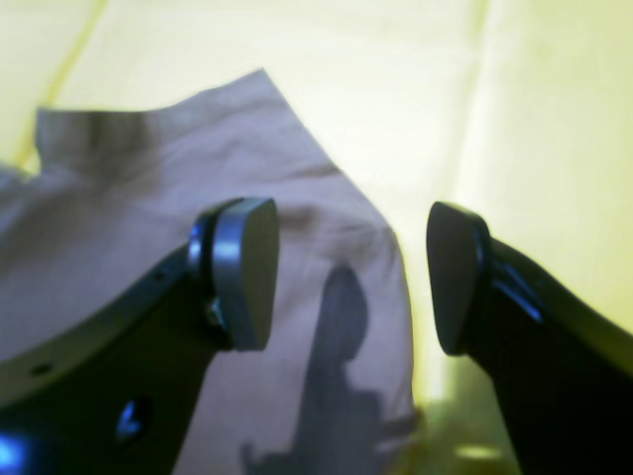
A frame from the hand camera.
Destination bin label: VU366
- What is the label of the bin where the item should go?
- Bin label VU366
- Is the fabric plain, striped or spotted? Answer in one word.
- Plain
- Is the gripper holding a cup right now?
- No, it isn't.
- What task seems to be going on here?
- The gripper seems to be handling a piece of cloth, perhaps to fold or pick it up.
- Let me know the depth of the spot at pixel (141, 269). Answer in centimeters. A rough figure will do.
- 21 cm
